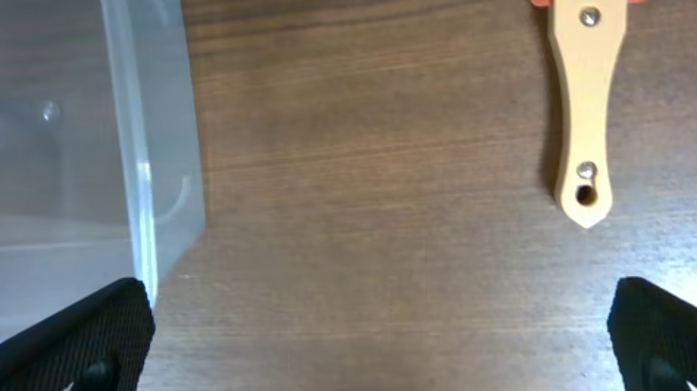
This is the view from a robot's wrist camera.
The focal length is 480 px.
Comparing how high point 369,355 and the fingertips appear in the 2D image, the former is lower.
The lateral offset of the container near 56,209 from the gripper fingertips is 20.5 cm to the left.
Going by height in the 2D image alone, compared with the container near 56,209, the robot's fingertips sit lower.
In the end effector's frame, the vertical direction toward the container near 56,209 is down.
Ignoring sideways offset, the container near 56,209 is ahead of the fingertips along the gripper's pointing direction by 18.2 cm.
